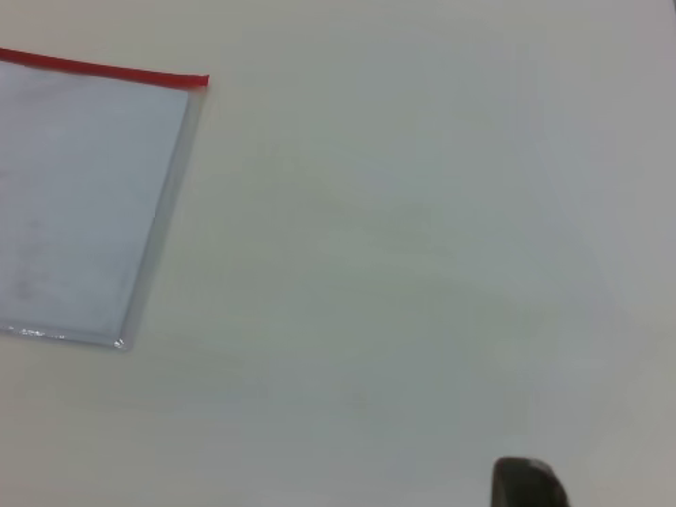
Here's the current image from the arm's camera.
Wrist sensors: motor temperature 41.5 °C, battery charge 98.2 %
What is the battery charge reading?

The battery charge is 98.2 %.

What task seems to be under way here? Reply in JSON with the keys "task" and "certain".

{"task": "possibly approaching or handling the clear pouch with the red edge", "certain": false}

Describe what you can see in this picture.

A clear, flat pouch with a red strip along its top edge lies at the left of a plain pale surface, and a dark, blurry tip, probably part of the gripper, pokes in at the bottom right.

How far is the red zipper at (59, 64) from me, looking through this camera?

623mm

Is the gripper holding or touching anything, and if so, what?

No, the gripper doesn't appear to be holding or touching anything.

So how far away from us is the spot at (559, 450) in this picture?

493mm

